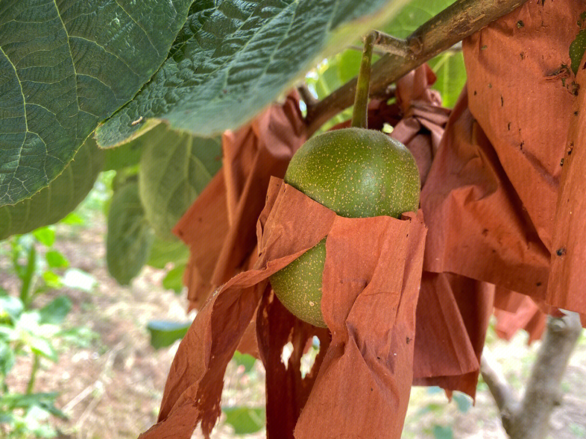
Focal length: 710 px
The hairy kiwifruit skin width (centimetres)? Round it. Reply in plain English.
About 4 centimeters across.
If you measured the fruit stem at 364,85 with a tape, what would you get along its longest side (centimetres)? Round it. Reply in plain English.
About 4 centimeters.
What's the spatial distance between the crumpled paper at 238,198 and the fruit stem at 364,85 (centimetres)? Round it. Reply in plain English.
It comes to 7 centimeters.
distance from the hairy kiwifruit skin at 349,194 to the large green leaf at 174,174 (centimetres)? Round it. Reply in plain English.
18 centimeters or so.
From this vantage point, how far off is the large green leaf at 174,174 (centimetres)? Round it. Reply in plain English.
That's 40 centimeters.
